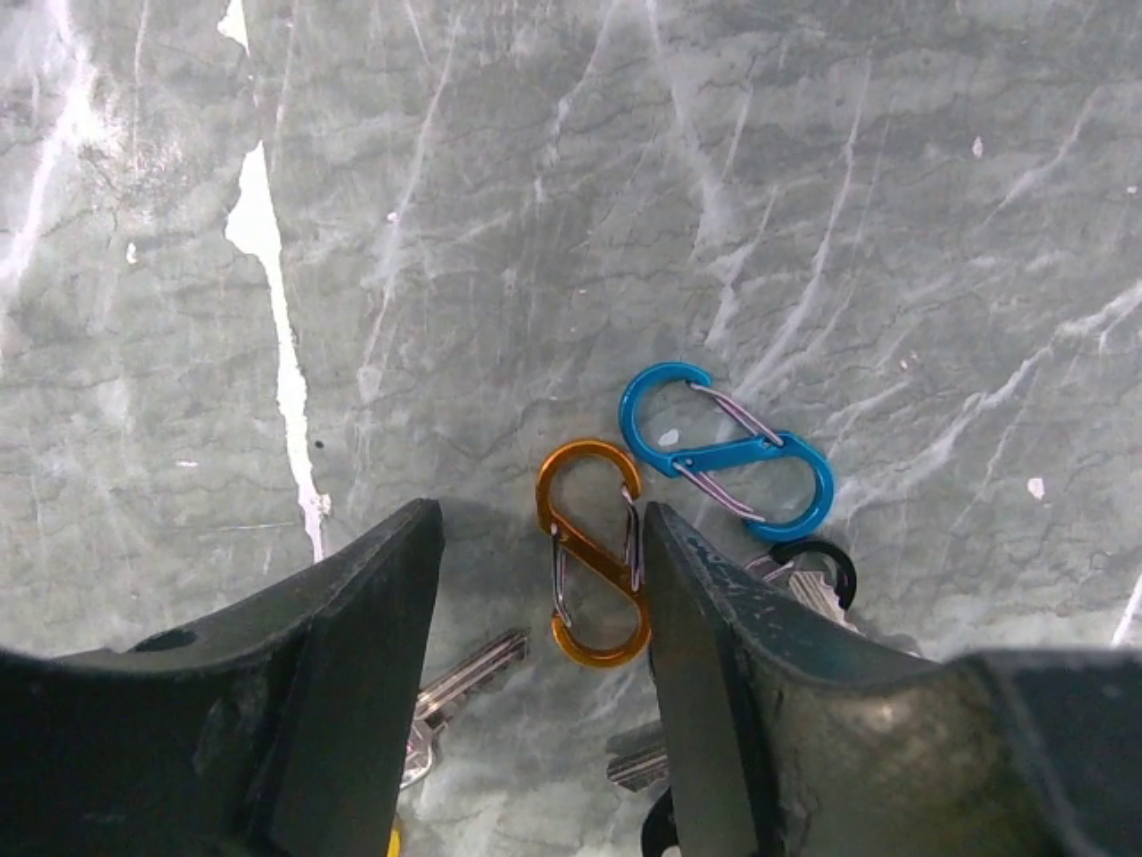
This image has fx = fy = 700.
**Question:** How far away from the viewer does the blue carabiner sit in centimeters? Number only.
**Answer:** 14.8

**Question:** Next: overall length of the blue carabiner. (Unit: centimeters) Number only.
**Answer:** 5.1

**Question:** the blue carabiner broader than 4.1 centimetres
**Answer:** Nope.

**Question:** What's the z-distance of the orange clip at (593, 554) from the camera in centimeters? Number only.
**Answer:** 15.3

